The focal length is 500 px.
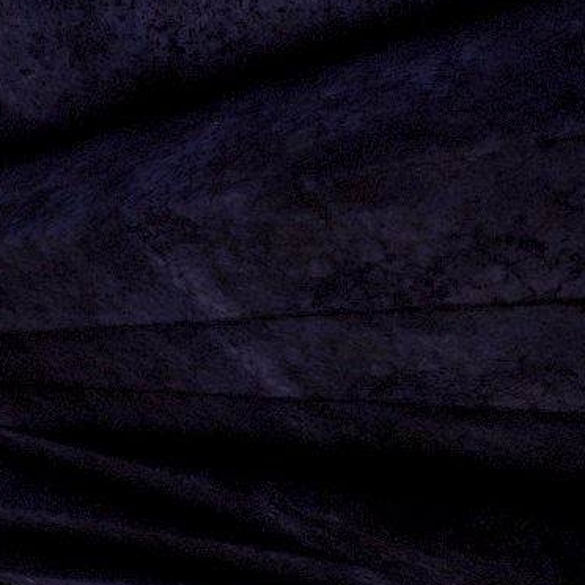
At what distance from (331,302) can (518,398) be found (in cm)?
38

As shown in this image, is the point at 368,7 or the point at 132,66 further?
the point at 132,66

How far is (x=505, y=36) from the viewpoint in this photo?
814 mm

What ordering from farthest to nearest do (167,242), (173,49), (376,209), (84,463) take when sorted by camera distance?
1. (84,463)
2. (173,49)
3. (167,242)
4. (376,209)

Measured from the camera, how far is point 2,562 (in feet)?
7.56

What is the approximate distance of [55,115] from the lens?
1.37m

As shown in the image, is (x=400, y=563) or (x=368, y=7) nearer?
(x=368, y=7)

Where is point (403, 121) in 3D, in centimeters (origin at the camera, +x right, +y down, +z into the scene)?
(16, -25, 75)

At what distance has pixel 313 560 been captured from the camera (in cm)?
162

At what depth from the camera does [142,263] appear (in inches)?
38.0

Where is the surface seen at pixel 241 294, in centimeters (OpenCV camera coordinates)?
(-10, 0, 97)

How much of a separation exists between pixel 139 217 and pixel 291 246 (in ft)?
0.92

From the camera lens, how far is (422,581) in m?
1.47

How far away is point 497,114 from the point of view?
0.68 meters

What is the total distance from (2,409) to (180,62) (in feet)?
4.95

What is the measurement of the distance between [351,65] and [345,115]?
206 millimetres

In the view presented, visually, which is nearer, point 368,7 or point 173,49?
point 368,7

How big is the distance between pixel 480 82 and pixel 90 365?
1176 mm

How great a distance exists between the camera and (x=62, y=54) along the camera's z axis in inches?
47.3

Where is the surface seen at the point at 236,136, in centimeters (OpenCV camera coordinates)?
(-11, -30, 94)

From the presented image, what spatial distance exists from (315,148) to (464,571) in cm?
105

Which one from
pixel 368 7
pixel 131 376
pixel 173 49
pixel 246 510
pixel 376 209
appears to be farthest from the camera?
pixel 246 510

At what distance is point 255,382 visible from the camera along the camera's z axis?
4.01ft
